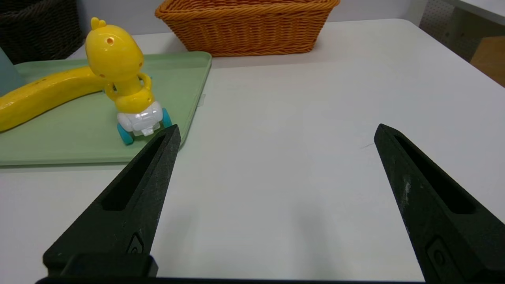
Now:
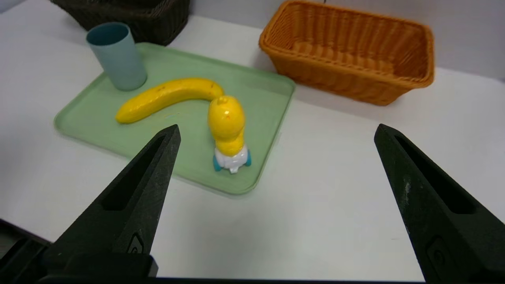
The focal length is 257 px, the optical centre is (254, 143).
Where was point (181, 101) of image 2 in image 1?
[76, 98]
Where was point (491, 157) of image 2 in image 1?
[424, 61]
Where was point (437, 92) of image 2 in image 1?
[352, 34]
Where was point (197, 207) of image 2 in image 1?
[102, 192]
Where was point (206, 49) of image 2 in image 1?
hidden
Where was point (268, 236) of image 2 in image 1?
[213, 191]
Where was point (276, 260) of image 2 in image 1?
[230, 216]
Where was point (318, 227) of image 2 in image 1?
[277, 163]
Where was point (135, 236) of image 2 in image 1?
on the gripper
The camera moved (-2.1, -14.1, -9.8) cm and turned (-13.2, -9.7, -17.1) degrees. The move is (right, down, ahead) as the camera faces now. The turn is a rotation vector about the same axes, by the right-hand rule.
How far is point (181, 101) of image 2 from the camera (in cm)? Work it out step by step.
Match in image 1: (76, 98)
Lens distortion: small
Without the rotation = (76, 98) rotated by (13.2, 9.7, 17.1) degrees = (150, -4)
Disparity in y = -4 - 101 = -105 px
Pixels from centre = -4 - 143 = -147 px
Depth = (focal length * move down - pixels from centre * move ahead) / disparity = (257 * (-14.1) - (-147) * (-9.8)) / (-105) = (-3623.7 - 1440.6) / (-105) = -5064.3 / (-105) = 48.2 cm
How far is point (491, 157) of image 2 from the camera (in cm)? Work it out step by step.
Match in image 1: (424, 61)
Lens distortion: small
Without the rotation = (424, 61) rotated by (13.2, 9.7, 17.1) degrees = (548, 49)
Disparity in y = 49 - 157 = -108 px
Pixels from centre = 49 - 143 = -94 px
Depth = (focal length * move down - pixels from centre * move ahead) / disparity = (257 * (-14.1) - (-94) * (-9.8)) / (-108) = (-3623.7 - 921.2) / (-108) = -4544.9 / (-108) = 42.1 cm
